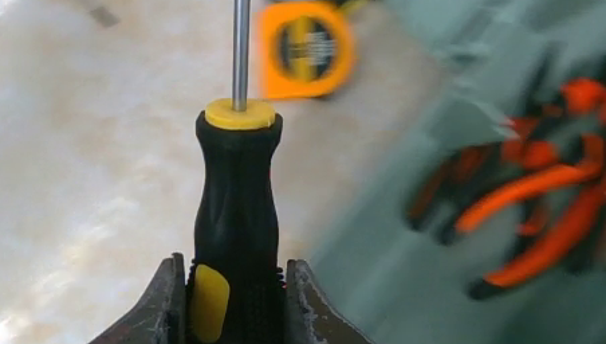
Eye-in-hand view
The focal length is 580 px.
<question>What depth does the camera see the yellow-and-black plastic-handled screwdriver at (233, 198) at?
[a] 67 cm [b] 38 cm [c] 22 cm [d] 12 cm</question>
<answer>[d]</answer>
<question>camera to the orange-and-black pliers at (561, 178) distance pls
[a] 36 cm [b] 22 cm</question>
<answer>[a]</answer>
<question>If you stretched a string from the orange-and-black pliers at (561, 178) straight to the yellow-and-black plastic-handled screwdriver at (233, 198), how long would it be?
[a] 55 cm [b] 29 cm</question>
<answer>[b]</answer>
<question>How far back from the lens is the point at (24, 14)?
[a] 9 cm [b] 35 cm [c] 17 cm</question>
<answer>[b]</answer>
